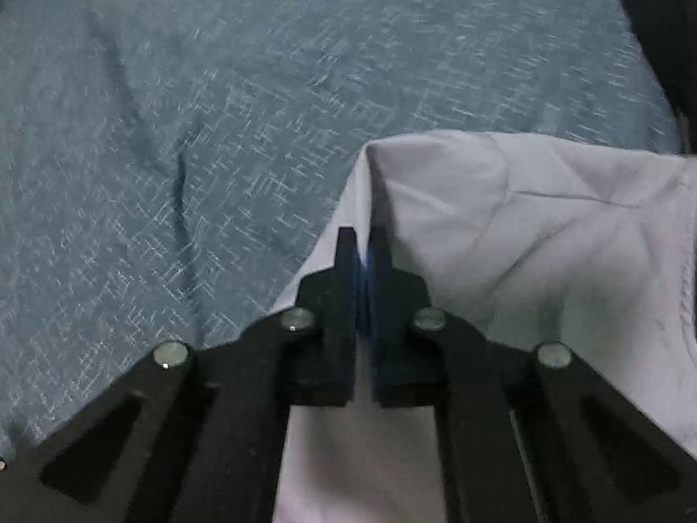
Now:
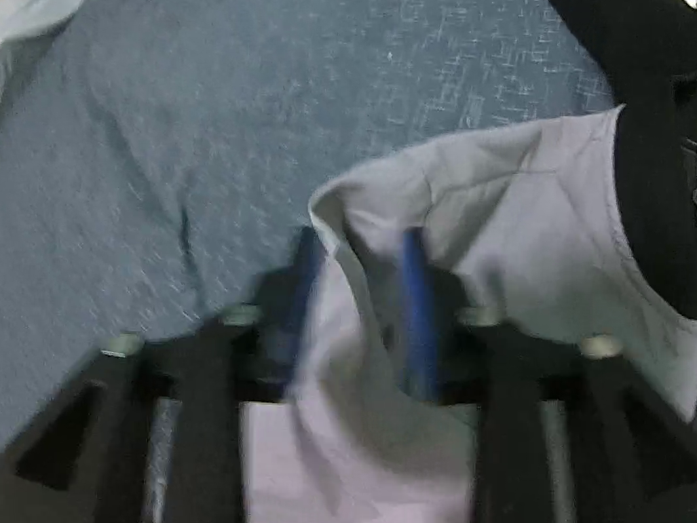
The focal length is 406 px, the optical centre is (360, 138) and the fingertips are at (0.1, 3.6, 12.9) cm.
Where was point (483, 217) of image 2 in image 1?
[550, 233]
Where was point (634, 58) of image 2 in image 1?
out of view
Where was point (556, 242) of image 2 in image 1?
[622, 278]
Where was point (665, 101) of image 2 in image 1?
out of view
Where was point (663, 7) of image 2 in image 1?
out of view
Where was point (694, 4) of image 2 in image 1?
out of view
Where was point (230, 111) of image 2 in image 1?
[258, 58]
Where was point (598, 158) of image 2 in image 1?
[684, 205]
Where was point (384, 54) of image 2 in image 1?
[453, 34]
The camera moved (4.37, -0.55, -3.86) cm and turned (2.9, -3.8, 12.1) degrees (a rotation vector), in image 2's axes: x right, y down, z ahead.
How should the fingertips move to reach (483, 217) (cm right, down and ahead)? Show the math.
Same point in image 1: (550, 233)
Lens distortion: too large to triangulate
Depth by eye ≈ 18.2 cm
Right of the camera ≈ 5.8 cm
Down from the camera ≈ 3.7 cm
From the fingertips = (right, down, depth) − fingertips = (5.8, 3.7, 18.2) − (0.1, 3.6, 12.9) = (5.7, 0.1, 5.3) cm
If I closed now, would that point be between the fingertips? no
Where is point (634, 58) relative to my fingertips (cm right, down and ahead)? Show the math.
Same point in image 1: out of view, so can't triangulate
Depth by eye ≈ 19.3 cm
Right of the camera ≈ 16.0 cm
Down from the camera ≈ -4.7 cm
From the fingertips = (right, down, depth) − fingertips = (16.0, -4.7, 19.3) − (0.1, 3.6, 12.9) = (15.9, -8.3, 6.4) cm
If I closed now, would that point be between the fingertips? no
